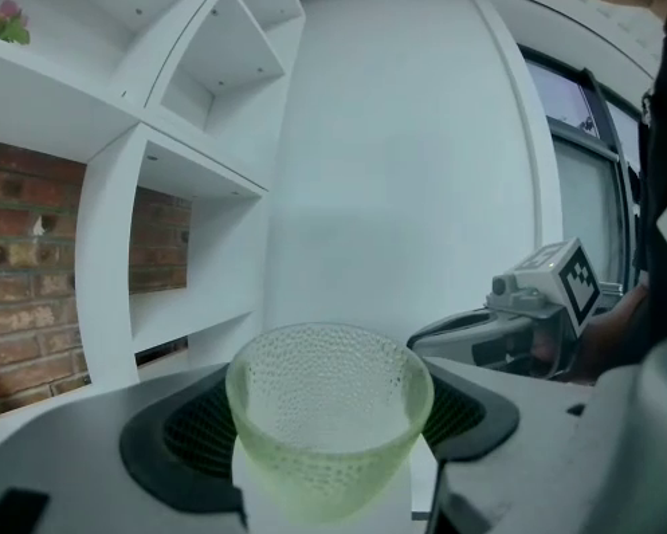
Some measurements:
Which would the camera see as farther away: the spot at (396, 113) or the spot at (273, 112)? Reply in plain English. The spot at (396, 113) is the farther one.
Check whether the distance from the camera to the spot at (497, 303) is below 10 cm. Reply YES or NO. NO.
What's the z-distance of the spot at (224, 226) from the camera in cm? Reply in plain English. Close to 42.1 cm.
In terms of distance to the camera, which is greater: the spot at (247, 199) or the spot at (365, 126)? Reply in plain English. The spot at (365, 126) sits farther back.
